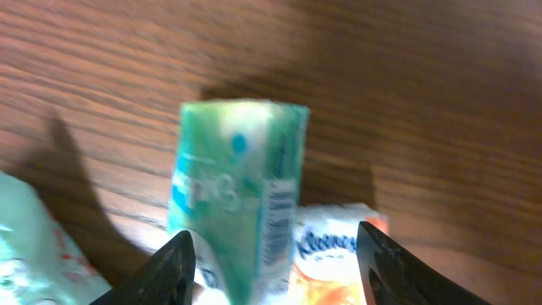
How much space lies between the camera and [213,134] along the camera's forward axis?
0.324 ft

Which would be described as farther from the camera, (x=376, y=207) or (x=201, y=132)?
(x=376, y=207)

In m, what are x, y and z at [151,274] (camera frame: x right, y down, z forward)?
(-0.028, 0.029, 0.065)

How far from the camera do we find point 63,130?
13.0cm

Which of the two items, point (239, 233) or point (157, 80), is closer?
point (239, 233)

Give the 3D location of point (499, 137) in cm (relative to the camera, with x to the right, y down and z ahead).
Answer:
(13.1, -0.8, 15.5)

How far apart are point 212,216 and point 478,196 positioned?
0.152m

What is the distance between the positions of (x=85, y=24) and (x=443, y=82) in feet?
0.607

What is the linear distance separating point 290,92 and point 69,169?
11.4 centimetres

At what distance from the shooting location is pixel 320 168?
5.67 inches

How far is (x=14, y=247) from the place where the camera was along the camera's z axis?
97mm

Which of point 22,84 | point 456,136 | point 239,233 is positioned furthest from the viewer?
point 456,136

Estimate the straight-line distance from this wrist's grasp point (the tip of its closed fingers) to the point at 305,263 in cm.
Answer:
2.8

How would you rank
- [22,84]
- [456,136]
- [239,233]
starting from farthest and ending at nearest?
1. [456,136]
2. [22,84]
3. [239,233]

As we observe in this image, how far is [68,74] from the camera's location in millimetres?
129

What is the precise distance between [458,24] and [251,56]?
116mm

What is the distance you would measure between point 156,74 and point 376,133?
11.6 cm

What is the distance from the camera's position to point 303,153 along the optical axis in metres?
0.143

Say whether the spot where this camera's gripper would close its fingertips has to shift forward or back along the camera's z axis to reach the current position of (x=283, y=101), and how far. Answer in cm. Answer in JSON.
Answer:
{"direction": "forward", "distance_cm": 4.6}

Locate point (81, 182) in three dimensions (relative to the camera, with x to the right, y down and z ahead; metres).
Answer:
(-0.090, 0.015, 0.131)

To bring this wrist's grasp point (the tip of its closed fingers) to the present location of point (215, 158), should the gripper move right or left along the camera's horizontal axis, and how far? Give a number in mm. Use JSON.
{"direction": "left", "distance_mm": 19}

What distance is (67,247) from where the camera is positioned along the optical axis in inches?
4.87

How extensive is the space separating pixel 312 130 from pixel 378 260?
0.081 meters

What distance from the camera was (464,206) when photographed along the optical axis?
154 millimetres

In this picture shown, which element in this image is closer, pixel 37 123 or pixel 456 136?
pixel 37 123

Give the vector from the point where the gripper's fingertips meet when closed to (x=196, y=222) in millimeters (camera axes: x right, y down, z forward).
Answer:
(-26, -9, 4)

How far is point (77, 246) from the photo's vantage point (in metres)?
0.132
